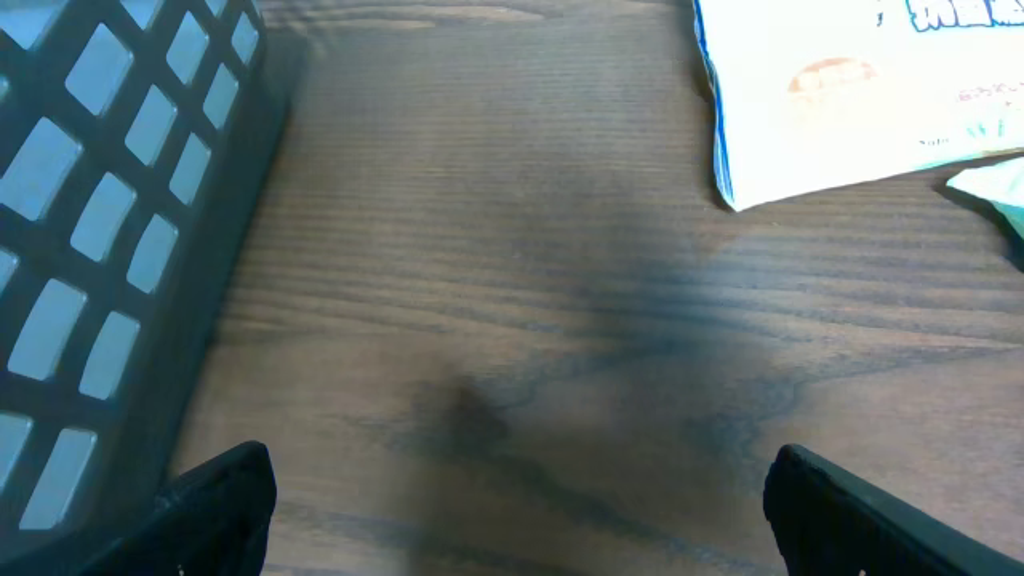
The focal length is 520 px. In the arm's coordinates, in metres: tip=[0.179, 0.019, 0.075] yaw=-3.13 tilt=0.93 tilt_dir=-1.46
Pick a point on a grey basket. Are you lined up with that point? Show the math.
Grey basket: pixel (133, 157)
Spot straight below the gripper: (546, 507)
Error right in the picture ≈ -0.120 m
Error up in the picture ≈ 0.094 m
Picture right, in the arm's axes = (cos(yaw), sin(yaw)) = (cos(-3.13), sin(-3.13)) = (-1.000, -0.012)
Picture up, in the arm's axes = (-sin(yaw), cos(yaw)) = (0.012, -1.000)
Move = error right · picture right + error up · picture up = -0.120 · (-1.000, -0.012) + 0.094 · (0.012, -1.000) = (0.121, -0.093) m
Goal = tip + move = (0.179, 0.019) + (0.121, -0.093) = (0.300, -0.074) m
Length of the move = √(0.121² + (-0.093)²) = 0.153 m
Lined up (within 0.02 m)? 0.153 ≥ 0.02, so no
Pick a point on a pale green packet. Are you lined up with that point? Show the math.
Pale green packet: pixel (994, 183)
Spot straight below the gripper: (546, 507)
Error right in the picture ≈ 0.165 m
Error up in the picture ≈ 0.105 m
Picture right, in the arm's axes = (cos(yaw), sin(yaw)) = (cos(-3.13), sin(-3.13)) = (-1.000, -0.012)
Picture up, in the arm's axes = (-sin(yaw), cos(yaw)) = (0.012, -1.000)
Move = error right · picture right + error up · picture up = 0.165 · (-1.000, -0.012) + 0.105 · (0.012, -1.000) = (-0.164, -0.107) m
Goal = tip + move = (0.179, 0.019) + (-0.164, -0.107) = (0.015, -0.088) m
Length of the move = √((-0.164)² + (-0.107)²) = 0.196 m
Lined up (within 0.02 m)? 0.196 ≥ 0.02, so no
